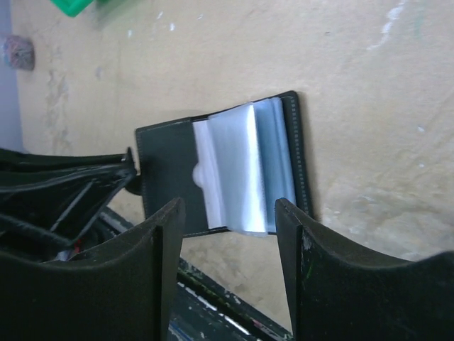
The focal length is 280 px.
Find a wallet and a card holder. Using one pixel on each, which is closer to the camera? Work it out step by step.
Wallet: at (234, 160), depth ≈ 21.5 cm
Card holder: at (167, 145), depth ≈ 25.1 cm
Depths: 21.5 < 25.1
Closer to the camera: wallet
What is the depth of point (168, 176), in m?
0.254
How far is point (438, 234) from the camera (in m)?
0.153
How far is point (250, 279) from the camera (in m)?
0.246
